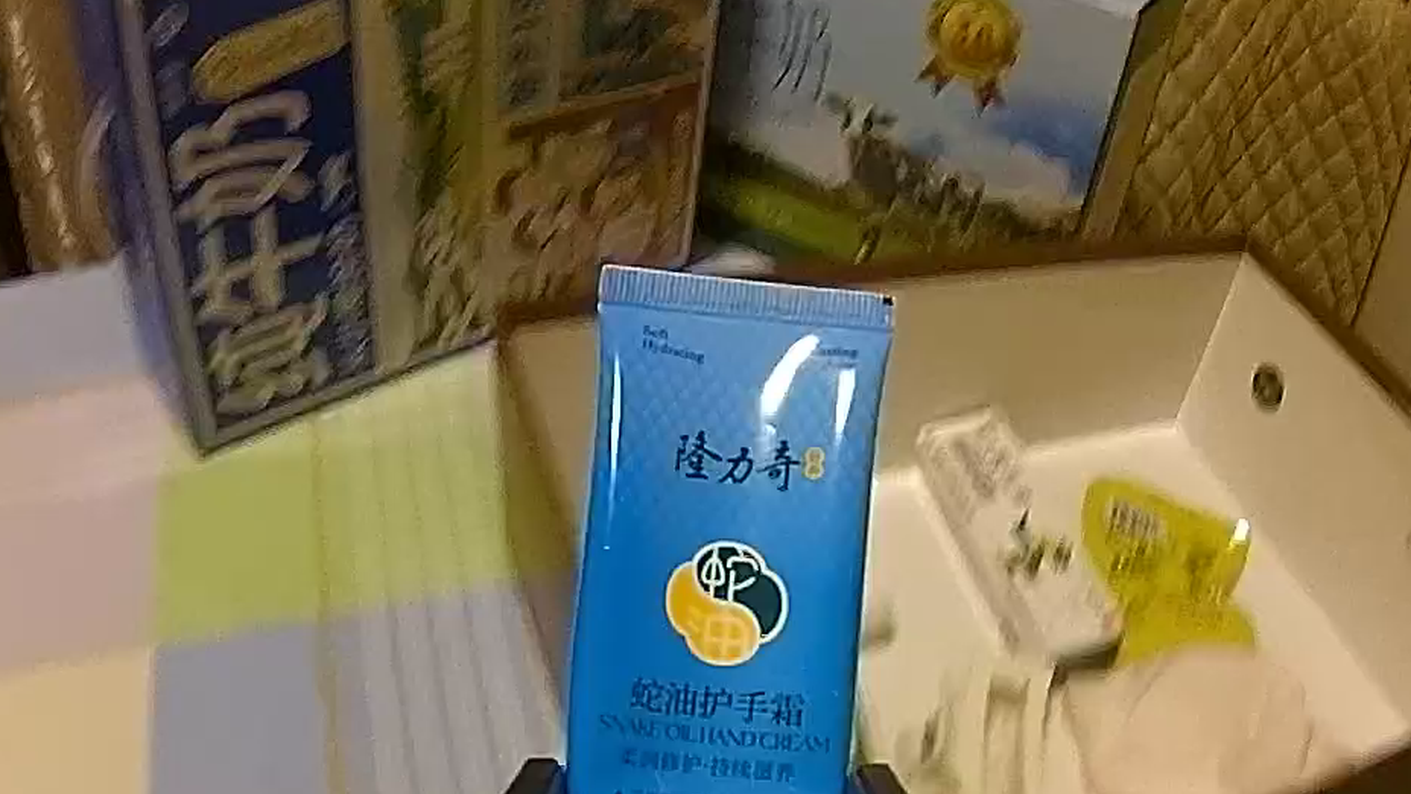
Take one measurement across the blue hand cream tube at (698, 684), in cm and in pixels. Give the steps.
Physical size ≈ 3.8 cm
Edge pixels: (570, 672), (852, 699)
Size in the image = √((852 − 570)² + (699 − 672)²) = 283 px
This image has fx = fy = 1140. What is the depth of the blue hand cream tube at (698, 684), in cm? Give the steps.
Distance from the camera = focal length × physical size / size in the image = 1140 × 3.8 / 283 = 15.3 cm
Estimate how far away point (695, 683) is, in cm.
15.0
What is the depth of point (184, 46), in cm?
34.4
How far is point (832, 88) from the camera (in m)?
0.531
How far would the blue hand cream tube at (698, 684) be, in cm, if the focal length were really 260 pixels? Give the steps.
Distance from the camera = focal length × physical size / size in the image = 260 × 3.8 / 283 = 3.5 cm
